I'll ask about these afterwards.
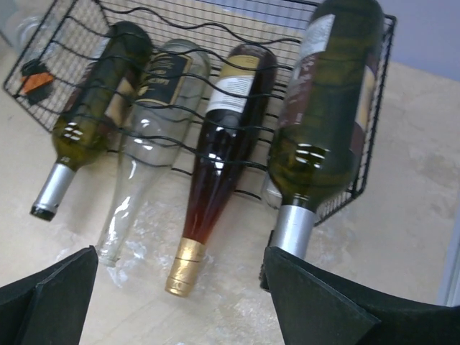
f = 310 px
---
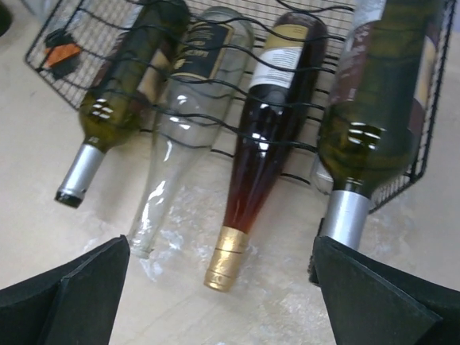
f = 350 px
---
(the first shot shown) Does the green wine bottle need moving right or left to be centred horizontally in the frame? Left.
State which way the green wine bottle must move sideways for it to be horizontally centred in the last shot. Left.
